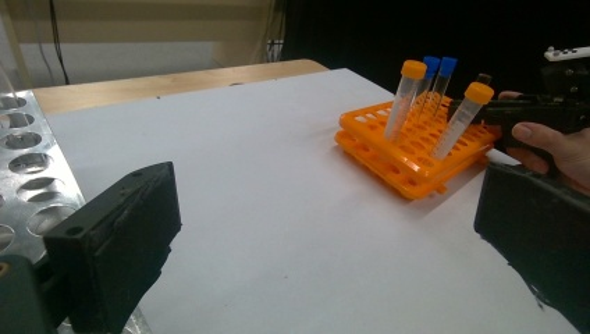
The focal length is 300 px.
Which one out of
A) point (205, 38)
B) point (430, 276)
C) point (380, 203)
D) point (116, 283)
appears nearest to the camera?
point (116, 283)

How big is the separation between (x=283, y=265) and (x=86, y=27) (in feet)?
4.903

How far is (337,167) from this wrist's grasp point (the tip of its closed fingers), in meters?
0.239

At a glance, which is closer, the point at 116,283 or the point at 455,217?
the point at 116,283

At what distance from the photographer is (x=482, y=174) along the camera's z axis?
407 mm

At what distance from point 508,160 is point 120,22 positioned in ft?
5.058

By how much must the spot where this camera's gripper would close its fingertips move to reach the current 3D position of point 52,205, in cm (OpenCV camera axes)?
(-12.8, 1.1, 3.2)

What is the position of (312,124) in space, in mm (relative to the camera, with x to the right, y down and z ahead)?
(24, -58, 415)

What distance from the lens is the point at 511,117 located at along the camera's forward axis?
336 mm

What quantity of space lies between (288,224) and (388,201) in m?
0.120

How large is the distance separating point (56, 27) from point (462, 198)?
5.002 feet

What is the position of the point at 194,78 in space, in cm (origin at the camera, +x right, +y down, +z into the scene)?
(-16.5, -14.5, 49.3)

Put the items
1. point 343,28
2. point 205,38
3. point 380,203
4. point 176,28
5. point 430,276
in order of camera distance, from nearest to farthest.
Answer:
point 430,276
point 380,203
point 343,28
point 176,28
point 205,38

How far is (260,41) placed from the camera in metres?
1.814

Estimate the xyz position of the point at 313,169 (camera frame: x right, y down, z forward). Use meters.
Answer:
(0.021, 0.002, 0.337)

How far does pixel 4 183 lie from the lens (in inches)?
5.88

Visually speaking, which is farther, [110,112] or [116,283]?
[110,112]

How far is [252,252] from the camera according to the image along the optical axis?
236 millimetres

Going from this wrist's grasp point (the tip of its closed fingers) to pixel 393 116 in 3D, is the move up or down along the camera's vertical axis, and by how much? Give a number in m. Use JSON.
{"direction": "up", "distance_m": 0.059}

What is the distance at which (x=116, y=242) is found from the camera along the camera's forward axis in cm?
6.2

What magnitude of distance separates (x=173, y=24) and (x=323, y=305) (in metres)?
1.627

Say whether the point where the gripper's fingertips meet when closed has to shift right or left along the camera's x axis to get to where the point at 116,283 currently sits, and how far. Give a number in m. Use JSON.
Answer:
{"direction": "left", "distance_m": 0.047}

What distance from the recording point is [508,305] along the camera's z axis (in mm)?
248

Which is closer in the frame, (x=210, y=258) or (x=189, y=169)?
(x=210, y=258)

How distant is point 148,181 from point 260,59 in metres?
1.926

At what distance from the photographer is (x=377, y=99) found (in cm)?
53.3

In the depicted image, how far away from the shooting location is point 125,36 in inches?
54.44
